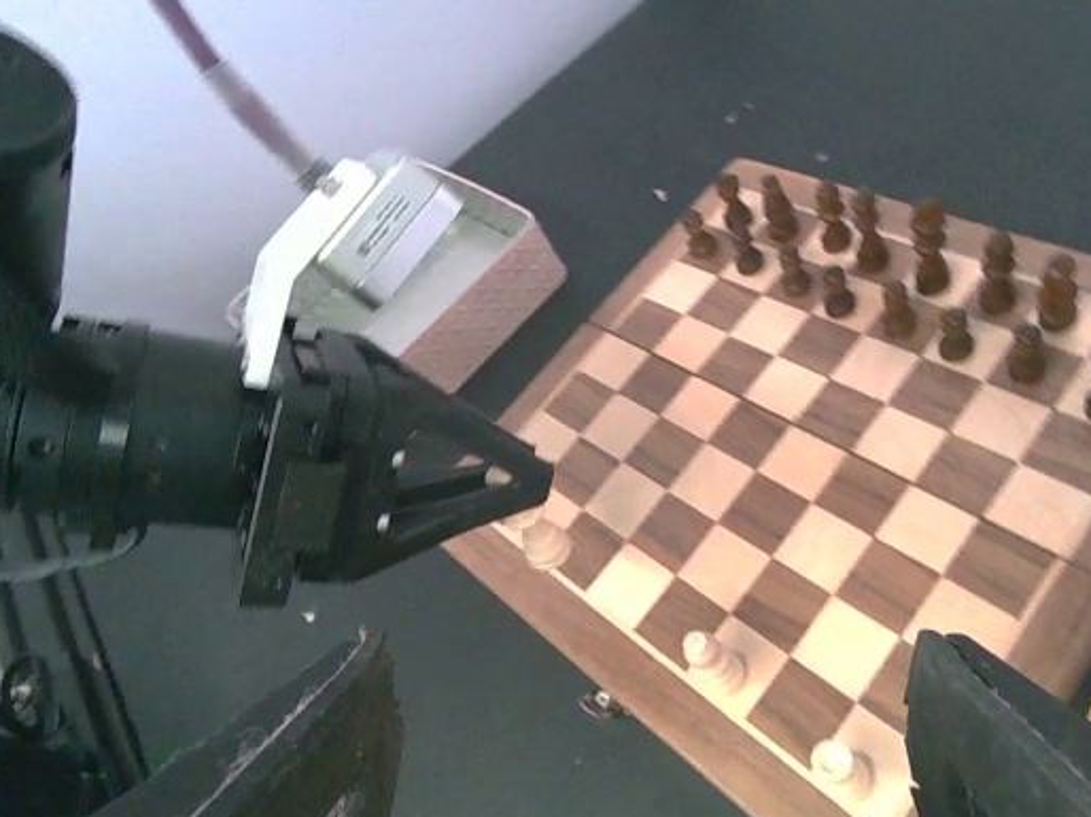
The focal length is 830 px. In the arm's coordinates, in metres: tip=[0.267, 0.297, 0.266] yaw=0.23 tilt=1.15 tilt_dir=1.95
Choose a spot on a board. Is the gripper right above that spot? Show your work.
Board: at (790, 484)
Going straight down, the gripper lands: below the picture
Offset right in the picture ≈ -0.009 m
Offset up in the picture ≈ 0.163 m
Picture right, in the arm's axes = (cos(yaw), sin(yaw)) = (cos(0.23), sin(0.23)) = (0.974, 0.228)
Picture up, in the arm's axes = (-sin(yaw), cos(yaw)) = (-0.228, 0.974)
Move = offset right * picture right + offset up * picture up = -0.009 * (0.974, 0.228) + 0.163 * (-0.228, 0.974) = (-0.046, 0.157) m
New position = tip + move = (0.267, 0.297) + (-0.046, 0.157) = (0.221, 0.454) m
Length of the move = sqrt((-0.046)^2 + 0.157^2) = 0.164 m
Lined up (within 0.02 m)? 0.164 >= 0.02, so no
